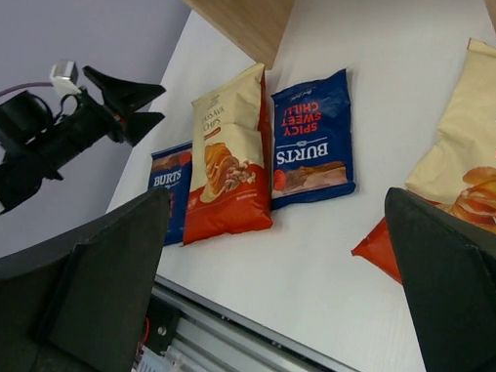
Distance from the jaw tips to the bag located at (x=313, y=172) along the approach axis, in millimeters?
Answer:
224 mm.
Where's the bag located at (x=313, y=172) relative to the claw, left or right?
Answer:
Right.
